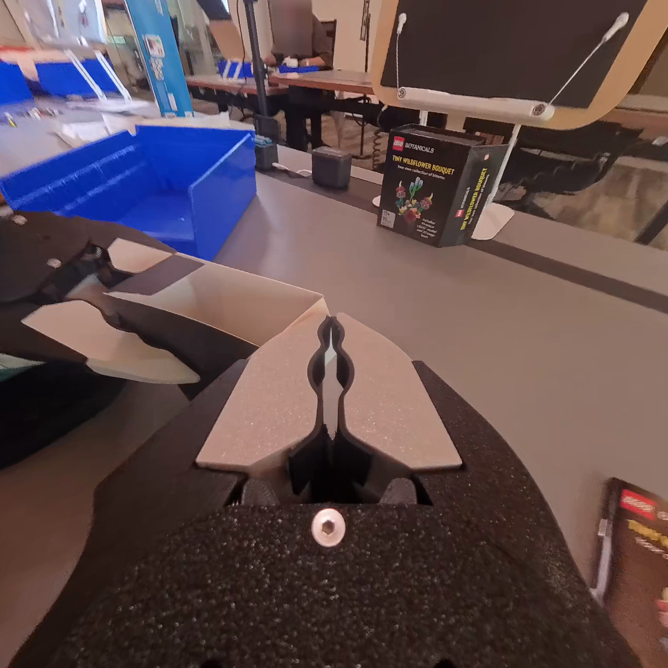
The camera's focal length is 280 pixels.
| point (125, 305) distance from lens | 14.7 cm |
